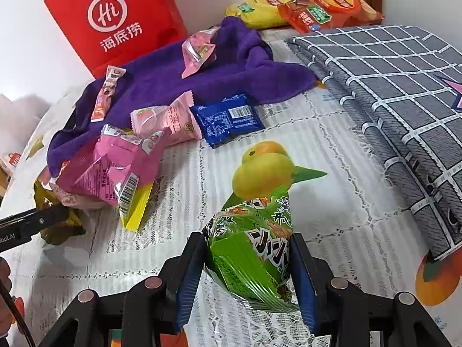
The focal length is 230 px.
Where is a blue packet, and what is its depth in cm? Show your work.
Location: (229, 119)
Endpoints: (200, 128), (254, 107)
Size in pixels = √((254 - 200)² + (128 - 107)²) = 58 px
Physical size ≈ 5.9 cm
Depth = focal length · physical size / size in pixels = 230 · 5.9 / 58 = 23.4 cm
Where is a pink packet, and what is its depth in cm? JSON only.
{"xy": [166, 121], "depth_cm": 22.7}
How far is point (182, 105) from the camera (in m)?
0.229
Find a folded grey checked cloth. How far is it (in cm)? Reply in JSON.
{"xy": [430, 104], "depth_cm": 16.1}
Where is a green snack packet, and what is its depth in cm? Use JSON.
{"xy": [257, 251], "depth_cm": 10.6}
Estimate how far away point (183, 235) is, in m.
0.173
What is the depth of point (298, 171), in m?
0.188
